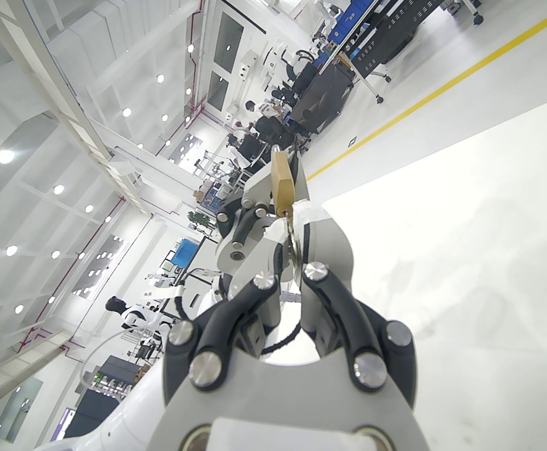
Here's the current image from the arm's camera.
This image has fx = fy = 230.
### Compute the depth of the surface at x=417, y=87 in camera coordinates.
The camera is 183 centimeters from the surface at x=417, y=87.

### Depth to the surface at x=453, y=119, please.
Close to 129 centimeters.

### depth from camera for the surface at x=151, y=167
Estimated at 475 centimeters.

